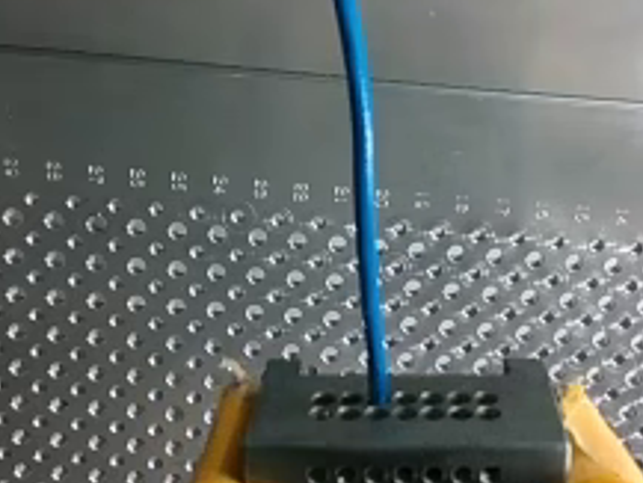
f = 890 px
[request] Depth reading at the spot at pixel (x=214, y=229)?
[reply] ~45.1 centimeters
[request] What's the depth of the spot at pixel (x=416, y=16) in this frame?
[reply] ~41.8 centimeters
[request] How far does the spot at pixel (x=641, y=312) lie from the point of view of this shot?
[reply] ~44.8 centimeters
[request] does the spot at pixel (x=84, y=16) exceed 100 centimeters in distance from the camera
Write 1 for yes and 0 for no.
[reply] 0
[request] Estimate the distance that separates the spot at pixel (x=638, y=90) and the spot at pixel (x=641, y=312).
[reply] ~11.3 centimeters
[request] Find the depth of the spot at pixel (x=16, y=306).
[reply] ~46.8 centimeters
